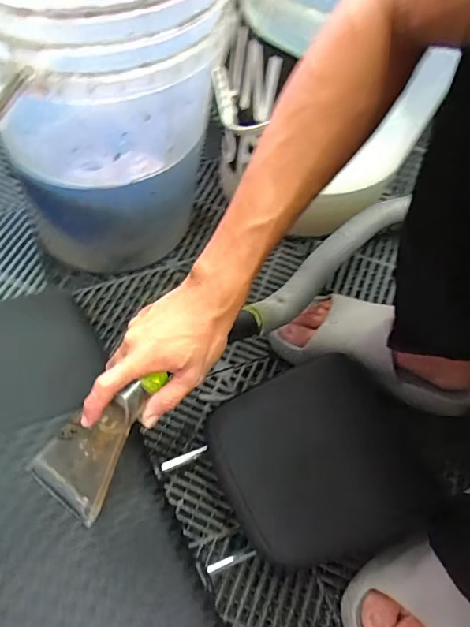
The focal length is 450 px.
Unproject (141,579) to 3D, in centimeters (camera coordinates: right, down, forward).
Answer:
(-9.5, 26.8, 40.6)

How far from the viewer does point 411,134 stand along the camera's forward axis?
69.9 cm

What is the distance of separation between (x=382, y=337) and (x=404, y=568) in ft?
0.868

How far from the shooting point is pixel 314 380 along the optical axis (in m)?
0.553

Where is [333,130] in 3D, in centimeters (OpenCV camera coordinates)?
(6.5, -13.2, 38.9)

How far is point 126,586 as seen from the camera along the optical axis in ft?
1.306

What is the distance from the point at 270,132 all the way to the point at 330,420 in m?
0.310

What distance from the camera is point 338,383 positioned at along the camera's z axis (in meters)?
0.568

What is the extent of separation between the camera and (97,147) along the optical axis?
502mm

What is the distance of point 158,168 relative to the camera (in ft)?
1.851

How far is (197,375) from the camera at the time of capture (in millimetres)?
411

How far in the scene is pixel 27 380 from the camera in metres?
0.463

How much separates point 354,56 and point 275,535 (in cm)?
40.8

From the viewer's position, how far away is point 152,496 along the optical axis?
1.503 feet

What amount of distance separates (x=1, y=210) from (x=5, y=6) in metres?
0.412

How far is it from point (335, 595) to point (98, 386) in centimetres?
37.0

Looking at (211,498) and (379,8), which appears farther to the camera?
(211,498)

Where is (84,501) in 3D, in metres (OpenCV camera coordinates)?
(-0.155, 0.195, 0.416)

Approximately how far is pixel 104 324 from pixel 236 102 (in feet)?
1.187
